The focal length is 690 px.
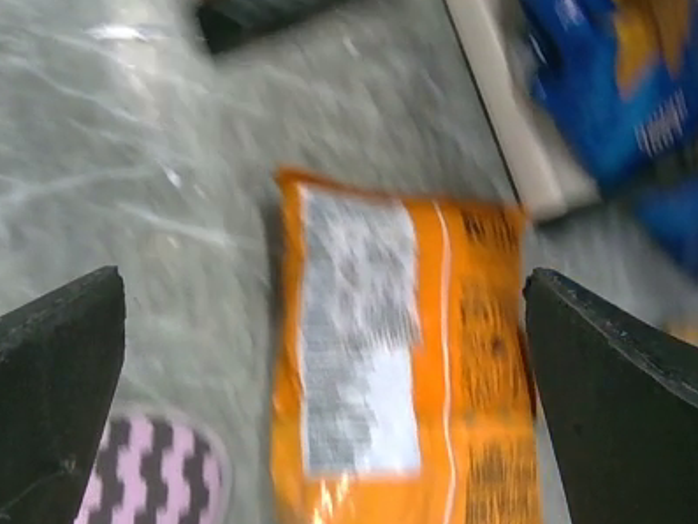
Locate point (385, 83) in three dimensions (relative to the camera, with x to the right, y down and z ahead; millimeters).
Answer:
(23, -114, 432)

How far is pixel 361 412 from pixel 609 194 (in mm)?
210

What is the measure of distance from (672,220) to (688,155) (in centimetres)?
5.6

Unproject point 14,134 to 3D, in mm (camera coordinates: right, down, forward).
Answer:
(-169, -64, 344)

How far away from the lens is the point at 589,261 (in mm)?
471

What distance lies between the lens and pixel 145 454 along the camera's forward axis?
32.7 cm

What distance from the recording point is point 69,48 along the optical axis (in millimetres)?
361

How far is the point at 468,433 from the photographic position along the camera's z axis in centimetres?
37.5

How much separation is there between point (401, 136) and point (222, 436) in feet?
0.68

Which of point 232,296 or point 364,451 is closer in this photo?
point 364,451

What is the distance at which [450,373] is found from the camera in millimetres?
379

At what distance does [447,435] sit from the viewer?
0.37m

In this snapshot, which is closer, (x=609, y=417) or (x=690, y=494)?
(x=690, y=494)

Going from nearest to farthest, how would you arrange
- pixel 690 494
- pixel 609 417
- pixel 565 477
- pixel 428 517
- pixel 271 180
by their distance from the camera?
pixel 690 494, pixel 609 417, pixel 565 477, pixel 428 517, pixel 271 180

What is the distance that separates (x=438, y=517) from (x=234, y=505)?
103 millimetres

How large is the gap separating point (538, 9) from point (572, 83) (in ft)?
0.15

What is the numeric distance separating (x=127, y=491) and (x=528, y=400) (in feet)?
0.73

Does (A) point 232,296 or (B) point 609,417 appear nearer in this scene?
(B) point 609,417

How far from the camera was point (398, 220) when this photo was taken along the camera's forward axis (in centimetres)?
37.8

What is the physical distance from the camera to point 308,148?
1.327 ft

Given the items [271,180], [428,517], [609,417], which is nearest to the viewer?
[609,417]

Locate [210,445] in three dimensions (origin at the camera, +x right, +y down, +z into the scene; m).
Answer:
(-0.068, 0.089, 0.345)

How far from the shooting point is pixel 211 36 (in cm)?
15.4
